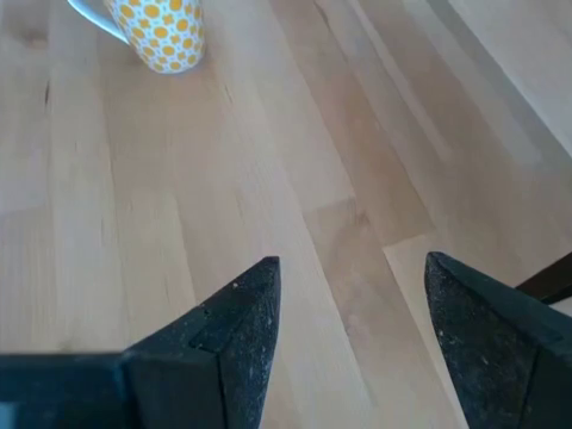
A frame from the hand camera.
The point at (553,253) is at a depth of 0.278 meters.
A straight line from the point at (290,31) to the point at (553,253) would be 0.323 meters long.
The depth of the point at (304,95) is 0.363 meters.
